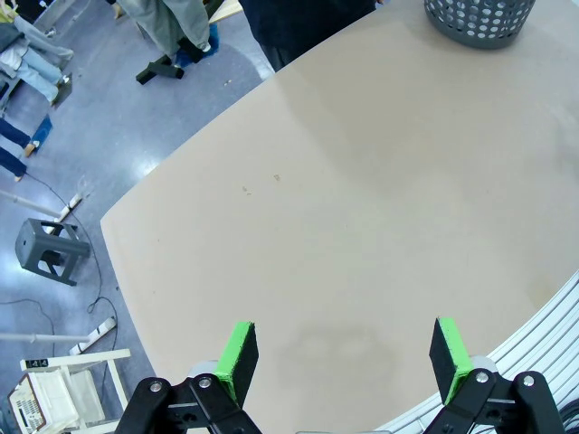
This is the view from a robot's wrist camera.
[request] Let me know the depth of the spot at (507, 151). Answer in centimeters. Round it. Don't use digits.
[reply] forty-one centimetres
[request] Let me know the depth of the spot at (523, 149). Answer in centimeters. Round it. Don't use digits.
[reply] forty centimetres
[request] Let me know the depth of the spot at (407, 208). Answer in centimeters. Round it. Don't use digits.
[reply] forty-four centimetres
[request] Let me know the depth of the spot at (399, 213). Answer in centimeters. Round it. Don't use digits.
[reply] forty-four centimetres
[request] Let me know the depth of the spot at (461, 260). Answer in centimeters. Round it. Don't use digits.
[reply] forty centimetres
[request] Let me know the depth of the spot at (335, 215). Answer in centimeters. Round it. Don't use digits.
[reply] forty-seven centimetres
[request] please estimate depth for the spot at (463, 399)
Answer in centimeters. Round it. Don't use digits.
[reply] seven centimetres
